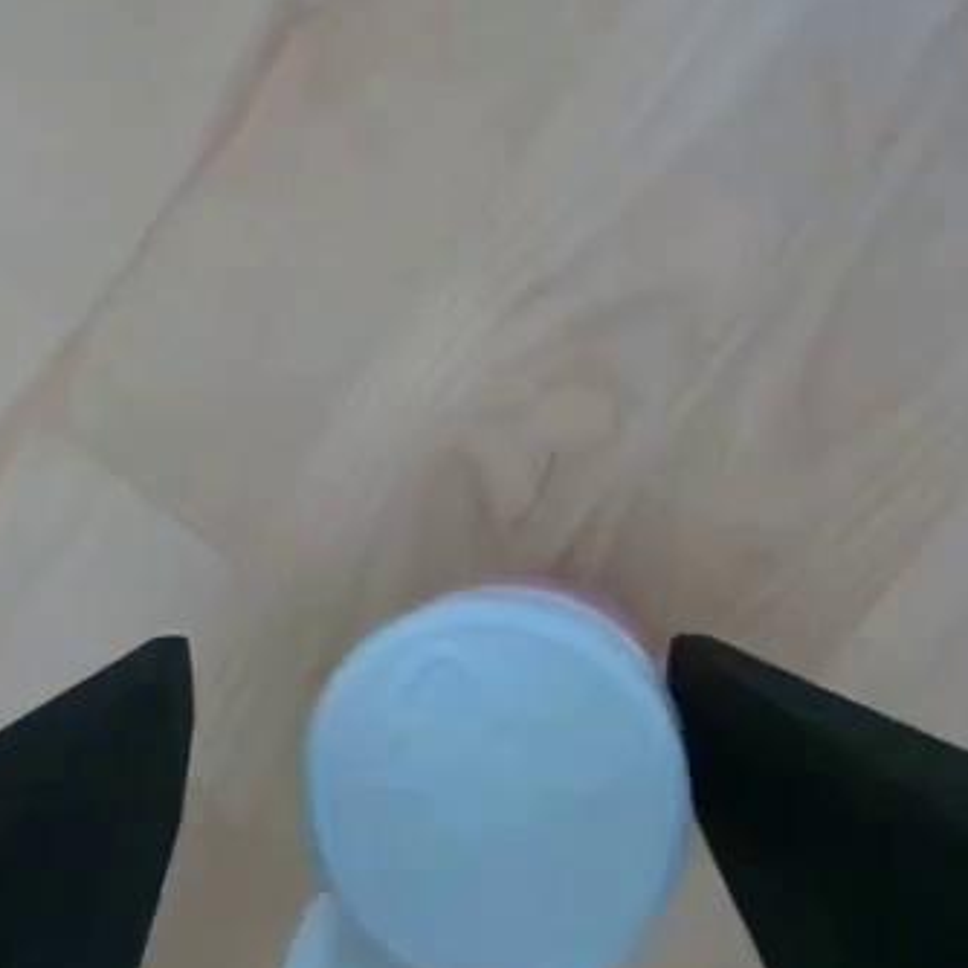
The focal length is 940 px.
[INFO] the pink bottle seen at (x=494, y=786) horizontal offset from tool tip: right: 4 mm
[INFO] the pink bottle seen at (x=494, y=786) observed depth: 89 mm
